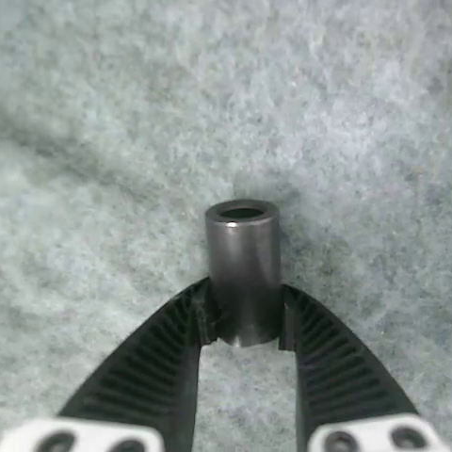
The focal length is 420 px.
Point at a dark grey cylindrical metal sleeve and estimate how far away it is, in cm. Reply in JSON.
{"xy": [242, 255], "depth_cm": 10.2}
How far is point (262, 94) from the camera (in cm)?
10.9
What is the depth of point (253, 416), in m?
0.131
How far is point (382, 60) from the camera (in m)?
0.110
